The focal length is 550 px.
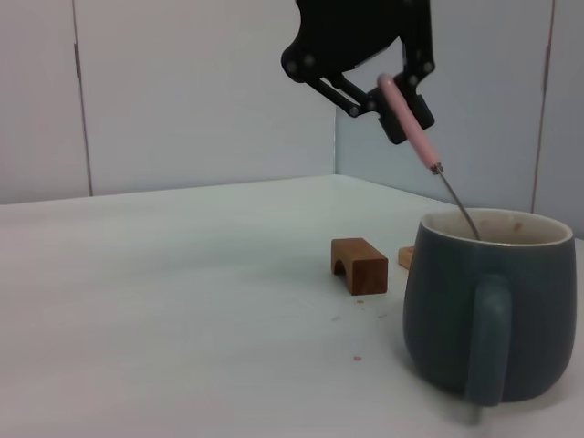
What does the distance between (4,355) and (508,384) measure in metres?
0.293

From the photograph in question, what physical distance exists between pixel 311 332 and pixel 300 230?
10.43 inches

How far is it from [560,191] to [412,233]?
0.173m

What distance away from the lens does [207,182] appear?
2.916 feet

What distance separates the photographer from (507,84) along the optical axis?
664 mm

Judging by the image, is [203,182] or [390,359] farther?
[203,182]

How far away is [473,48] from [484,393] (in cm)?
54.9

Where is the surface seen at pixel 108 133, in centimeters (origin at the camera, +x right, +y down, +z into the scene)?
(-27.6, -12.6, 80.8)

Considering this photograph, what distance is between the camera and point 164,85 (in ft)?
2.697

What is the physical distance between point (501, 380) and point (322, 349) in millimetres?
125

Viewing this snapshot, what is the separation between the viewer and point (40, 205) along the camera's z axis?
2.427ft

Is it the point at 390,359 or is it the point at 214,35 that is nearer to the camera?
the point at 390,359

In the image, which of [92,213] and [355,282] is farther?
[92,213]

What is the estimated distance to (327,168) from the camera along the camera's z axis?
97.7 centimetres

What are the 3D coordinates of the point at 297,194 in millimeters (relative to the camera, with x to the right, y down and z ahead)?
(-2, -38, 829)

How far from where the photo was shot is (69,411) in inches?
11.28

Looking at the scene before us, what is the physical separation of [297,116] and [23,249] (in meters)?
0.502

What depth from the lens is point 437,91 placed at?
75.7 centimetres

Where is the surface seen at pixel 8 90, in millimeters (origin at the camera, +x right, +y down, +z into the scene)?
(-385, -172, 742)

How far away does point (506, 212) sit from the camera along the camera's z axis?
0.340m

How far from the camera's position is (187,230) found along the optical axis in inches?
24.76

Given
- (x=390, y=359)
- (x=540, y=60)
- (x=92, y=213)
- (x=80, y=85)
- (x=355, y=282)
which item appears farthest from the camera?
(x=80, y=85)

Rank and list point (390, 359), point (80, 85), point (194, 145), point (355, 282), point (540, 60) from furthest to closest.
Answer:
1. point (194, 145)
2. point (80, 85)
3. point (540, 60)
4. point (355, 282)
5. point (390, 359)
